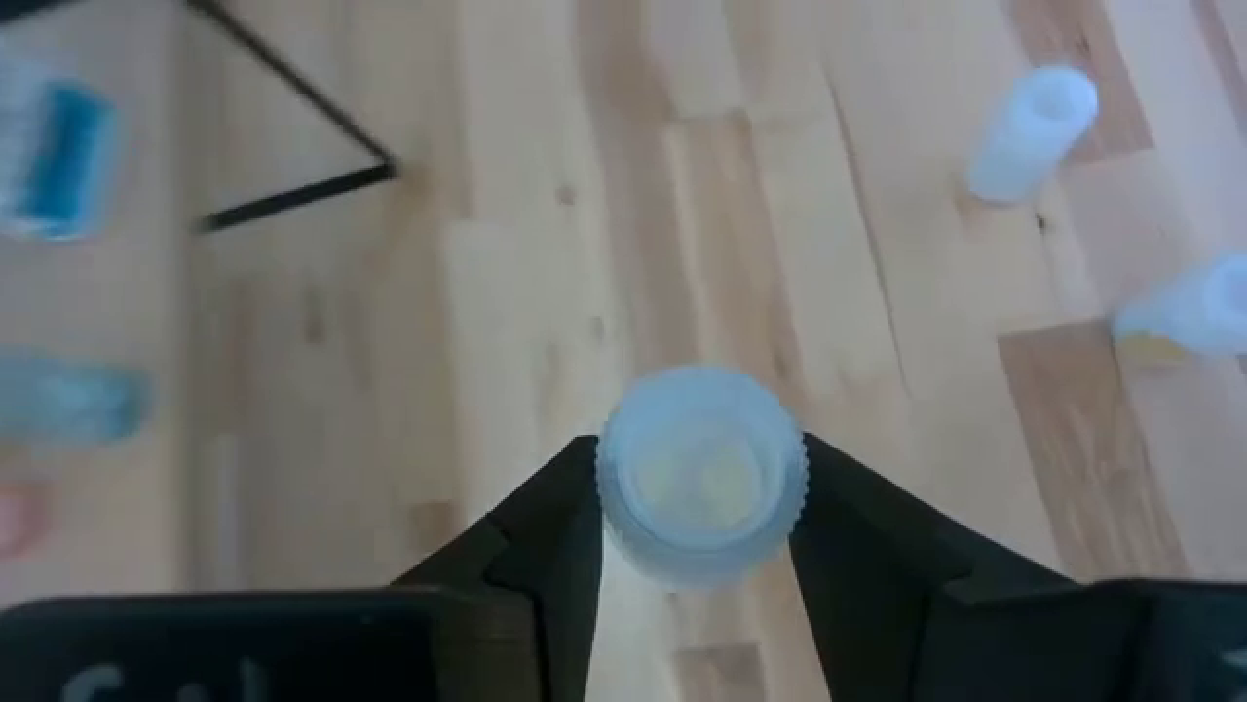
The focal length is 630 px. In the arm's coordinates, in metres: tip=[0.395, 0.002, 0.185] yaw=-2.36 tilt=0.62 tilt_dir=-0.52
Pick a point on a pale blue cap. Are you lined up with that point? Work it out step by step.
Pale blue cap: pixel (702, 478)
Where the gripper would land if lowered vertically: (688, 469)
Offset right in the image ≈ 0.004 m
Offset up in the image ≈ -0.003 m
Image right, in the arm's axes = (cos(yaw), sin(yaw)) = (cos(-2.36), sin(-2.36)) = (-0.710, -0.704)
Image up, in the arm's axes = (-sin(yaw), cos(yaw)) = (0.704, -0.710)
Move = offset right × image right + offset up × image up = 0.004 × (-0.710, -0.704) + (-0.003) × (0.704, -0.710) = (-0.005, -0.001) m
New position = tip + move = (0.395, 0.002) + (-0.005, -0.001) = (0.390, 0.001) m
Distance to move = √((-0.005)² + (-0.001)²) = 0.005 m
Lined up (within 0.02 m)? 0.005 < 0.02, so yes
